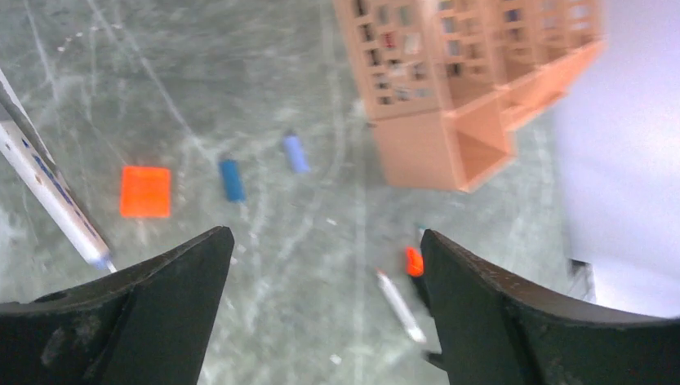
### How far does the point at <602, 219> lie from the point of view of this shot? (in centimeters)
61.0

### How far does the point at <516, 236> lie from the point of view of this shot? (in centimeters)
50.9

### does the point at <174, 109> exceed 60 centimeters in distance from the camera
no

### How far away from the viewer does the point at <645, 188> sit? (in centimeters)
54.0

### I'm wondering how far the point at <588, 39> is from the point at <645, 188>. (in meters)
0.273

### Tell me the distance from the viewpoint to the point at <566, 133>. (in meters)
0.591

